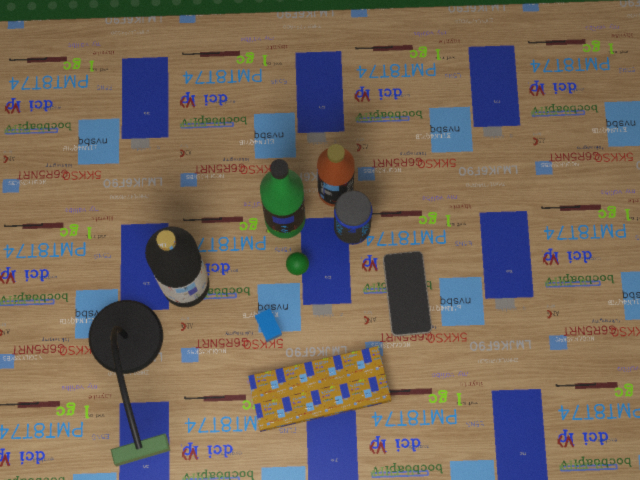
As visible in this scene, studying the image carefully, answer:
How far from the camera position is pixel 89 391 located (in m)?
2.417

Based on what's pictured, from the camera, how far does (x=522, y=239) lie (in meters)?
2.487

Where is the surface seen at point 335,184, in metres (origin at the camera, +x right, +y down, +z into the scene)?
(0.028, -0.099, 2.376)

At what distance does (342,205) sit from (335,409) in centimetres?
36.3

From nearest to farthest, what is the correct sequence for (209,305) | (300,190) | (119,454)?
(119,454) < (300,190) < (209,305)

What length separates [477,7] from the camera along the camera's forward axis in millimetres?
2614

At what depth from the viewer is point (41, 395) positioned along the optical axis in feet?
7.924

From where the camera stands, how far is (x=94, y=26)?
260.9 cm

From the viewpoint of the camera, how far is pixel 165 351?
2.435 m

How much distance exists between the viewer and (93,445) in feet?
7.843

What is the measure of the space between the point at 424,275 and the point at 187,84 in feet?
1.930

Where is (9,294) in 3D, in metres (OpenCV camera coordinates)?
(-0.573, 0.101, 2.466)

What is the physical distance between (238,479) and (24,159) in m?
0.730

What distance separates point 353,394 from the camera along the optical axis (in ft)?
7.824

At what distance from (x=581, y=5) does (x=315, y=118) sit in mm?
570

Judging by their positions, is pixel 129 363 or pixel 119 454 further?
pixel 129 363
